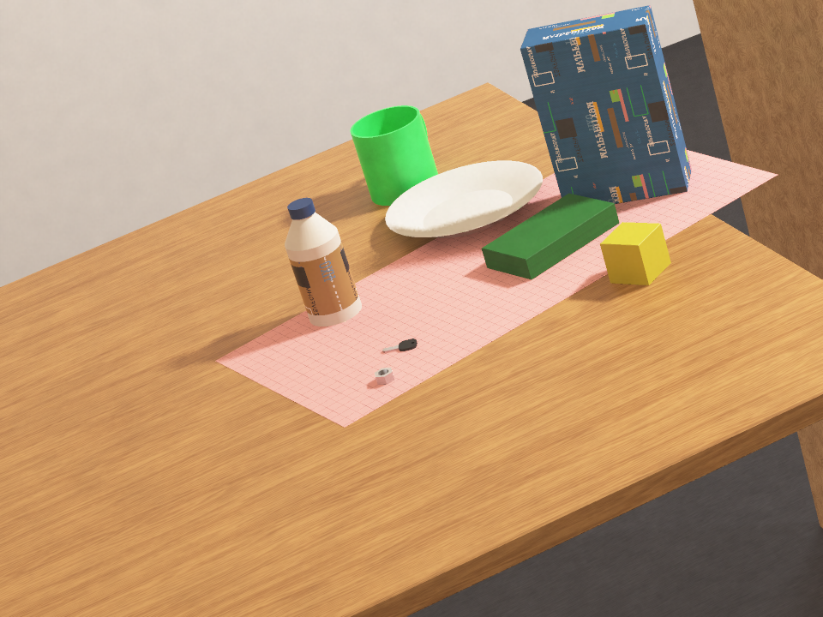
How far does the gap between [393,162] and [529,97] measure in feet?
9.26

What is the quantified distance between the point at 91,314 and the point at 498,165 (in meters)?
0.55

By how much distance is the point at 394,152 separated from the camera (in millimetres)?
2987

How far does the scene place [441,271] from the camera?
280.6 centimetres

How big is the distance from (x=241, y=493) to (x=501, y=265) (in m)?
0.47

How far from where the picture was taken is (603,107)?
277.8cm

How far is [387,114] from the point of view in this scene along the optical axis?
120.45 inches

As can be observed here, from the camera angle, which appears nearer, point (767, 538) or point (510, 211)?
point (510, 211)

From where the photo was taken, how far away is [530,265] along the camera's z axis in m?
2.71

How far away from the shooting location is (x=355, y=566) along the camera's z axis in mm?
2272

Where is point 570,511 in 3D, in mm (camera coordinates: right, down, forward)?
(151, 193, 2253)

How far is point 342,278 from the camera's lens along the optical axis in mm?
2743

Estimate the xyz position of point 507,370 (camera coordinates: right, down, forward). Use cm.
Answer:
(10.2, 6.7, 253.9)

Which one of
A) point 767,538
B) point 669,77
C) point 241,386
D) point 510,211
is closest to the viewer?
point 241,386

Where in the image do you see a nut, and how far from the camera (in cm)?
(384, 375), 258.5 cm

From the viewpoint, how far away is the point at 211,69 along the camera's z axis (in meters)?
5.53

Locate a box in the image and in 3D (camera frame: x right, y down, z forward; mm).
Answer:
(607, 107), at (229, -235, 2777)

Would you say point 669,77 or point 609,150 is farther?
point 669,77

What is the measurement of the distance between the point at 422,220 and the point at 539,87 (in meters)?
0.26
